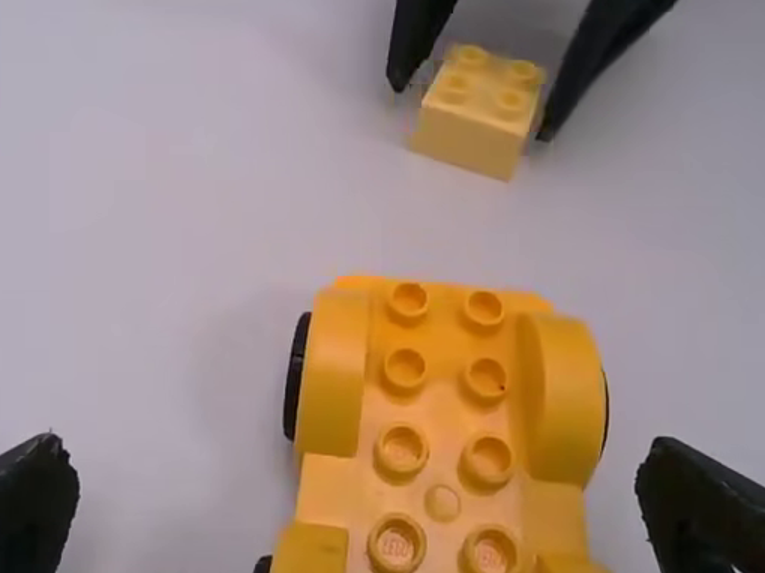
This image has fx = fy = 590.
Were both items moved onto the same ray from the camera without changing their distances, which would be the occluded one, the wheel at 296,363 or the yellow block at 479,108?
the yellow block
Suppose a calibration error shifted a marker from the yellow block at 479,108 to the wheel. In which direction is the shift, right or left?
left
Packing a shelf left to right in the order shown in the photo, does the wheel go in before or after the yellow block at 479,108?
before
